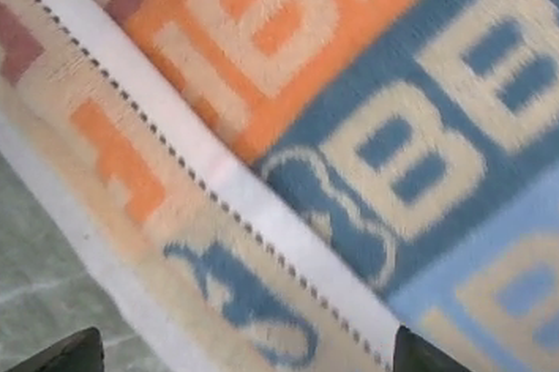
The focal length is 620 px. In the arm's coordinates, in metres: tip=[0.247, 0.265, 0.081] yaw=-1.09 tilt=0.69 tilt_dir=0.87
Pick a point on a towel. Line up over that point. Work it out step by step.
Towel: at (311, 122)
Going straight down, the gripper lands at: (304, 285)
Error right in the image ≈ 0.001 m
Error up in the image ≈ 0.051 m
Image right, in the arm's axes = (cos(yaw), sin(yaw)) = (cos(-1.09), sin(-1.09)) = (0.462, -0.887)
Image up, in the arm's axes = (-sin(yaw), cos(yaw)) = (0.887, 0.462)
Move = error right × image right + error up × image up = 0.001 × (0.462, -0.887) + 0.051 × (0.887, 0.462) = (0.046, 0.023) m
Goal = tip + move = (0.247, 0.265) + (0.046, 0.023) = (0.293, 0.288) m
Length of the move = √(0.046² + 0.023²) = 0.051 m
Lined up already (within 0.02 m)? 0.051 ≥ 0.02, so no
